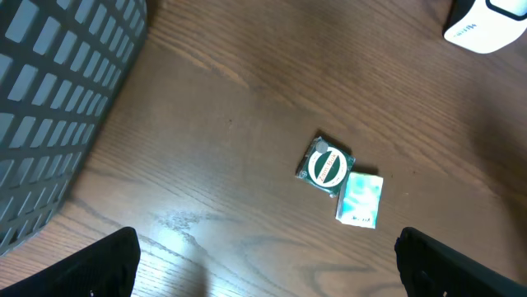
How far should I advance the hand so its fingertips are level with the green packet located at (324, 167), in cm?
Roughly 25.7cm.

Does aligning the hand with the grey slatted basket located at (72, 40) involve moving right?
no

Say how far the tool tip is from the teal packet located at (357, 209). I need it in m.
roughly 0.315m

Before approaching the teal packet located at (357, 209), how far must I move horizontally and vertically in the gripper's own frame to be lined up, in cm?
Move 13.0cm right and 17.0cm down.

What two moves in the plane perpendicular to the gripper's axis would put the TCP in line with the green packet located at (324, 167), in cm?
Shift 8.3cm right and 11.8cm down.

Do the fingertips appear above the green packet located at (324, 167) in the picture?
No.

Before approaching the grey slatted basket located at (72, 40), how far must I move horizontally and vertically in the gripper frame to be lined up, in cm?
Move 15.4cm left and 5.7cm up.

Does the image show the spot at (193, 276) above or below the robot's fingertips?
In the image, the spot at (193, 276) is below the robot's fingertips.

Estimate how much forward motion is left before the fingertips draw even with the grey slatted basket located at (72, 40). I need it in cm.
15.6cm forward.

